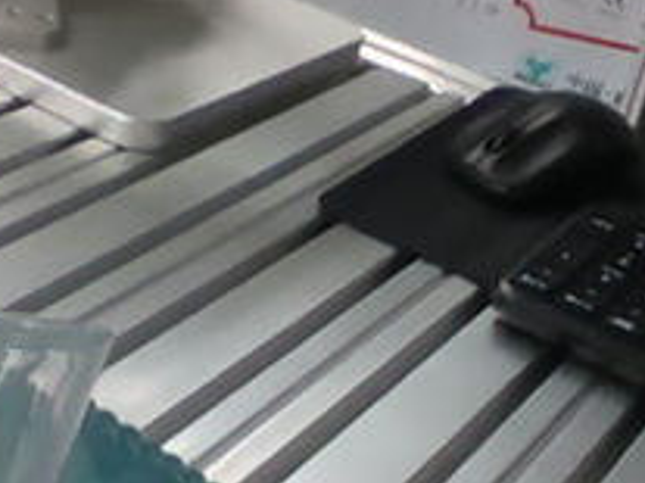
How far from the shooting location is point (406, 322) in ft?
1.838

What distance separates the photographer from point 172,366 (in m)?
0.504

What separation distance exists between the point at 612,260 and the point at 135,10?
1.033ft

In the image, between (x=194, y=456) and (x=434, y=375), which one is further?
(x=434, y=375)

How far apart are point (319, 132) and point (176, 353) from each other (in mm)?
221

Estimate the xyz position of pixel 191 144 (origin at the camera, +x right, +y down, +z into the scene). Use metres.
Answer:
(-0.062, -0.046, 0.663)

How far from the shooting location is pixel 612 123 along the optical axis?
0.698 m

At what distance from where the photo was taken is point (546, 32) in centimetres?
290.5

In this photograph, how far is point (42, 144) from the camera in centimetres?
63.3

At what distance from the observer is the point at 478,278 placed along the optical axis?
1.972ft

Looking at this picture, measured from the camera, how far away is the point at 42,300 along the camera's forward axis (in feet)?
1.716

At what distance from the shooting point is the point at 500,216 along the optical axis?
654 mm

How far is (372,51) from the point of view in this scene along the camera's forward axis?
2.661 feet

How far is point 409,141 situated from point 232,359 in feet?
0.745

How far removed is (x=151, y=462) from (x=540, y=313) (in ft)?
0.648

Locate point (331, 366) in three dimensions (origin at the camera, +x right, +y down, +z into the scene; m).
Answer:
(0.003, 0.046, 0.524)

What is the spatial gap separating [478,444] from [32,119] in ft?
0.907

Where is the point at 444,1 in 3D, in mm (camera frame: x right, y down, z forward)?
(261, -516, 3038)

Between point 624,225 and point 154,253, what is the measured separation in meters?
0.207
